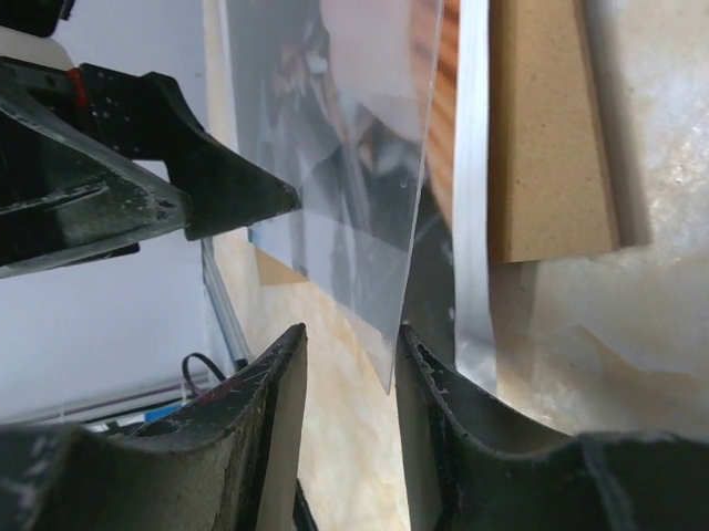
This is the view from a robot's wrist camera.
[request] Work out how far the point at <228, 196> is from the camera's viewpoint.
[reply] 270 millimetres
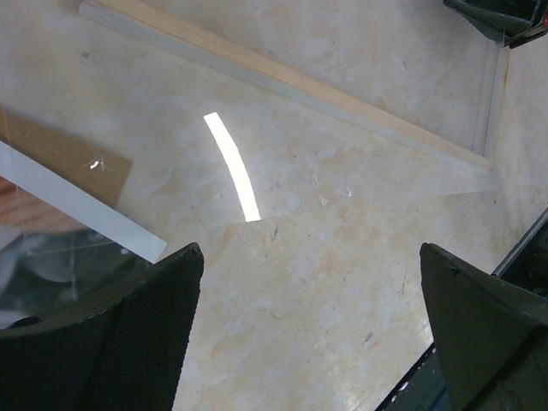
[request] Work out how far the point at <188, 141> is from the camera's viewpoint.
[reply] 268 millimetres
